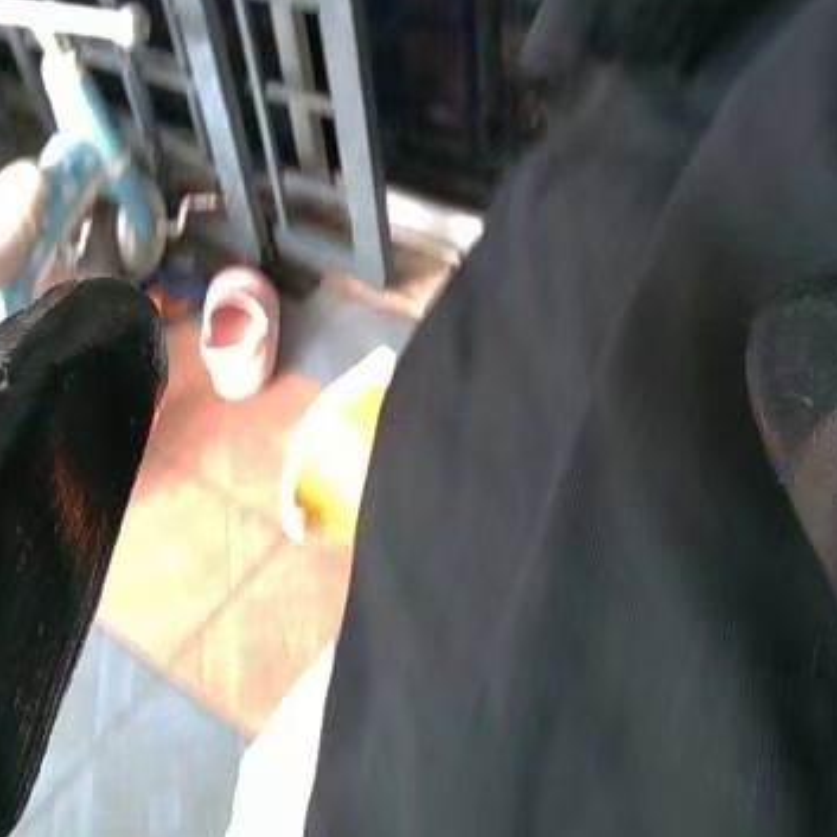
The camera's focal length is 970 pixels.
The longest measurement of the small pink shoe at (240, 316) is around 16 cm.
As far as I can tell, the small pink shoe at (240, 316) is 118 cm from the camera.
